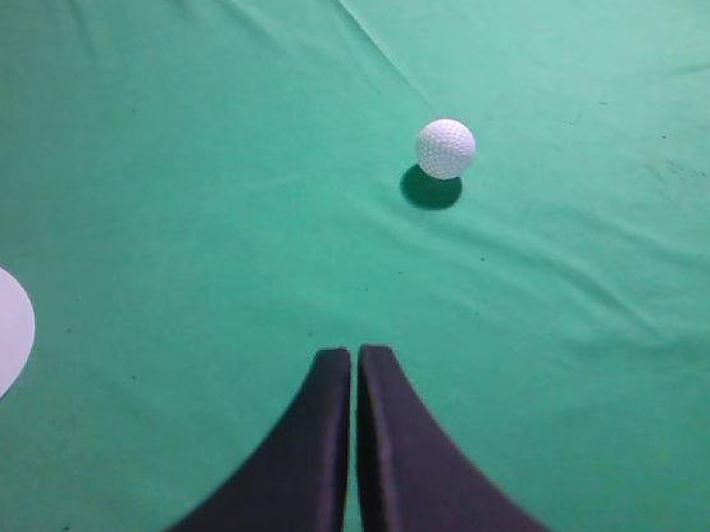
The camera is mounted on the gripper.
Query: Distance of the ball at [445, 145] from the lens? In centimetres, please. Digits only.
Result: 40.6
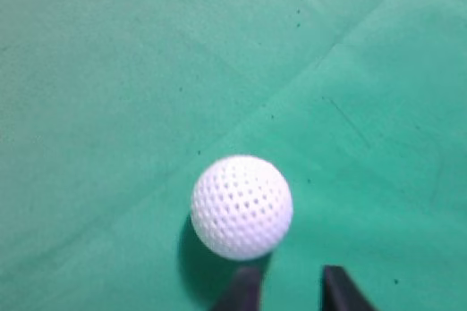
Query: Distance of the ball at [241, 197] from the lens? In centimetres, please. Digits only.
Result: 15.2
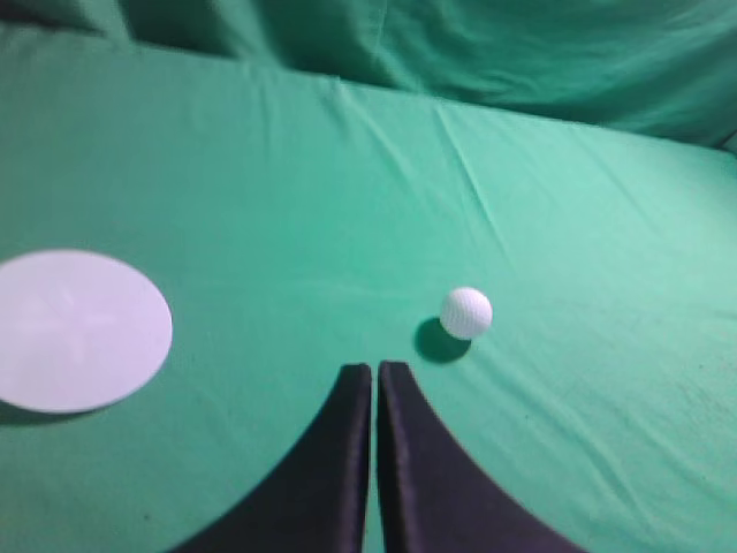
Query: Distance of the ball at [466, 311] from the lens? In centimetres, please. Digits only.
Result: 42.2
